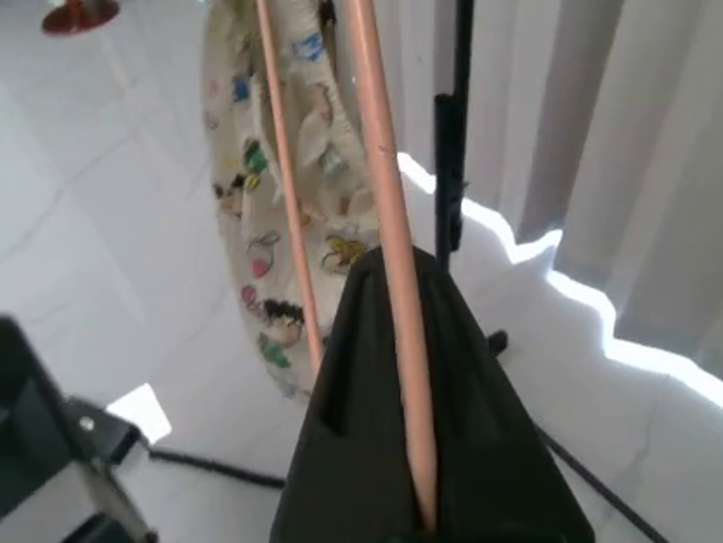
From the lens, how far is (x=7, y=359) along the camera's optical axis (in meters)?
0.490

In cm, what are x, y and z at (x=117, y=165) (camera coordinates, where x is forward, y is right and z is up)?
(189.0, -83.5, 36.2)

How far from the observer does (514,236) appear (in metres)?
1.479

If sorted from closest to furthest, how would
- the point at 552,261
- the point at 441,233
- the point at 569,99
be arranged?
the point at 441,233 → the point at 569,99 → the point at 552,261

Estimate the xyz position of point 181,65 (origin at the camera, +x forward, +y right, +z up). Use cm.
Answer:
(221.0, -71.7, 82.2)

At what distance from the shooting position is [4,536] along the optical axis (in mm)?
391

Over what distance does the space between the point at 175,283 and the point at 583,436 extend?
1078 mm

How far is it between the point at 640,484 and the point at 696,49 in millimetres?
783

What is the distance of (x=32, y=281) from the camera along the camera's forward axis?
159.8cm

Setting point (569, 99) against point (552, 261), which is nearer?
point (569, 99)

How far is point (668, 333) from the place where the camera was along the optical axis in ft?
3.849

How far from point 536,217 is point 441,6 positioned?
54.4 cm

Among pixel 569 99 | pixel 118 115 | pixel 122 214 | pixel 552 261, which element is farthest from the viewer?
pixel 118 115

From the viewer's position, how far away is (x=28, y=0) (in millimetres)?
2891

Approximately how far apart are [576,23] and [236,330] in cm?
99.3

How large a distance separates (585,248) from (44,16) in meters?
2.821

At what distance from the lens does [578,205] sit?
1240 millimetres

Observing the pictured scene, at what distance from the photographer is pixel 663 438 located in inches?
44.43

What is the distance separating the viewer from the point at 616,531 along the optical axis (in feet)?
3.382

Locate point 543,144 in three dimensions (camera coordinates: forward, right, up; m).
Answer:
(1.231, 0.397, 0.276)

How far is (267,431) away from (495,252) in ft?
2.410

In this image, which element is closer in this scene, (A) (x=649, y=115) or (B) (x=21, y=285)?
(A) (x=649, y=115)

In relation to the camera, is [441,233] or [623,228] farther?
[623,228]
